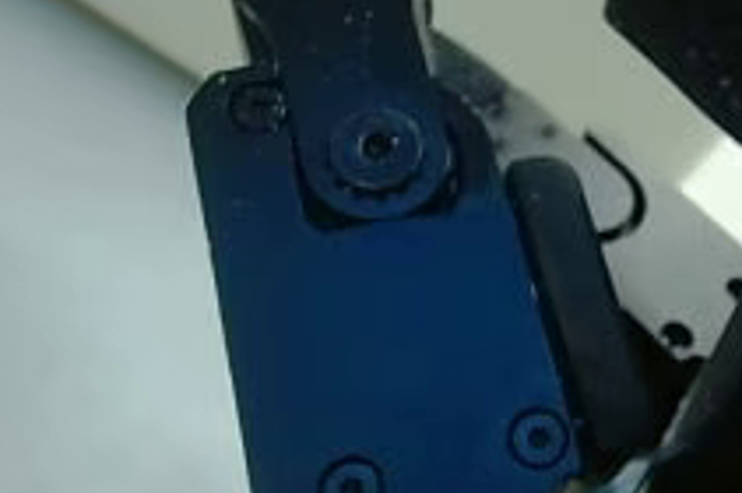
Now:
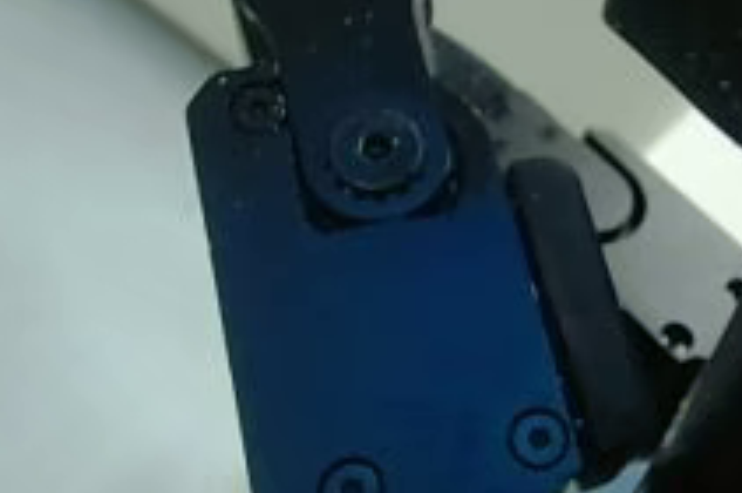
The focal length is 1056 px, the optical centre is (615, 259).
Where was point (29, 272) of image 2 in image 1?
[89, 352]
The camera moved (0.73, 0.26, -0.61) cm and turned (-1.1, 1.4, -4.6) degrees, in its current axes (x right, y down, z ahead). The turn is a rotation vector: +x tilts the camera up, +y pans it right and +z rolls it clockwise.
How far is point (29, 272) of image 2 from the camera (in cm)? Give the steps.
In image 1: (89, 352)
Lens distortion: small
Corrected for the turn = (89, 352) rotated by (1.1, -1.4, 4.6) degrees = (52, 289)
Shift in x = 52 - 29 = 23 px
Pixels from centre = 52 - 615 = -563 px
Depth = (focal length * move right - pixels from centre * move ahead) / shift = (1056 * 0.73 - (-563) * (-0.61)) / 23 = (770.88 - 343.43) / 23 = 427.45 / 23 = 18.6 cm
